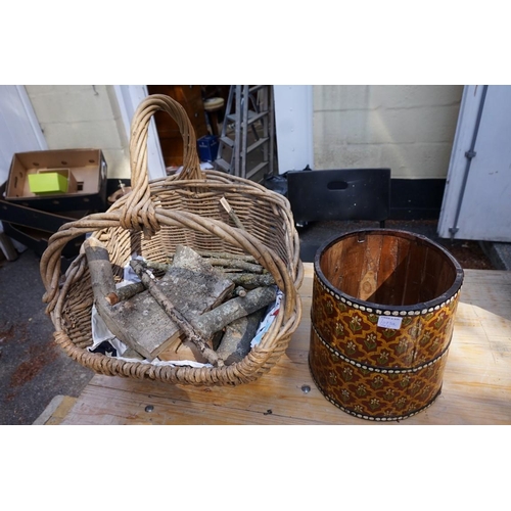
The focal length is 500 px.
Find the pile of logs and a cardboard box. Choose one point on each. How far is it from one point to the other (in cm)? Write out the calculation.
Pile of logs: pixel (184, 305), depth: about 113.9 cm
Cardboard box: pixel (64, 164), depth: about 225.0 cm
Gap in the image plane: about 87.8 cm
Depth gap = 225.0 - 113.9 = 111.1 cm
Straight-line distance = sqrt(gap in the image plane^2 + depth gap^2) = sqrt(87.8^2 + 111.1^2) = 141.6 cm
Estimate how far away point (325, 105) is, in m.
2.047
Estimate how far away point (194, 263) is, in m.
1.251
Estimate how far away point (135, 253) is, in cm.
132.2
